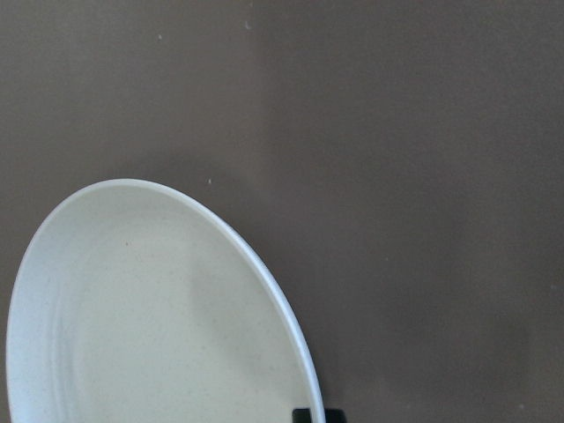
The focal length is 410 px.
**What's the range from the camera to pixel [154, 263]? A rough figure will do.**
8 inches

**Please report the distance between the lens and pixel [411, 255]. A rough figure will do.**
6 inches

**distance from camera to pixel [3, 112]? A rough figure will do.**
11 inches

**Where along the depth axis is pixel [358, 283], counting from the camera? A rough figure will do.**
7 inches

**I want to know how far pixel [482, 170] is from the camera. A rough figure will do.**
6 inches

**Can you tell how far pixel [492, 238] is from the camera? A rough figure will do.**
6 inches

**Could you check if pixel [538, 52] is closer to the camera than 7.1 inches? Return a boolean.**
true

